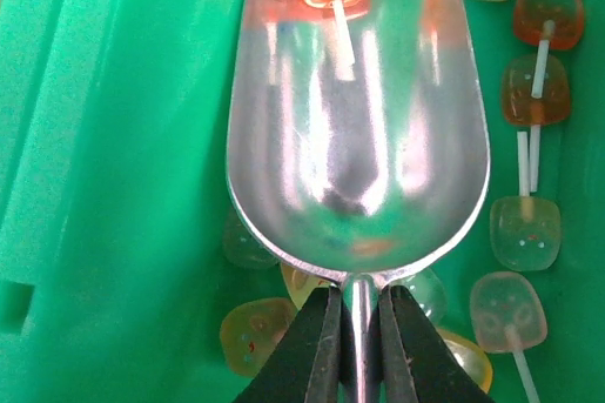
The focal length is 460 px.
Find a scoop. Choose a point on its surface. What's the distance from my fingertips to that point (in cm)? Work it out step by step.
Where the fingertips would meet: at (361, 315), depth ≈ 9.5 cm
Scoop: at (360, 175), depth ≈ 11.1 cm
Ahead = object depth − fingertip depth = 11.1 − 9.5 = 1.6 cm
Right of the fingertips ≈ 0.0 cm
Down from the fingertips ≈ -2.8 cm
Straight-line distance = √(ahead² + right² + down²) = √(1.6² + 0.0² + (-2.8)²) = 3.2 cm
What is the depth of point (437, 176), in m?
0.107
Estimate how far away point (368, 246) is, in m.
0.098
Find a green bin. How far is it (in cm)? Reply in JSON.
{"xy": [107, 283], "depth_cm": 7.8}
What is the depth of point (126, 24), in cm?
7.3
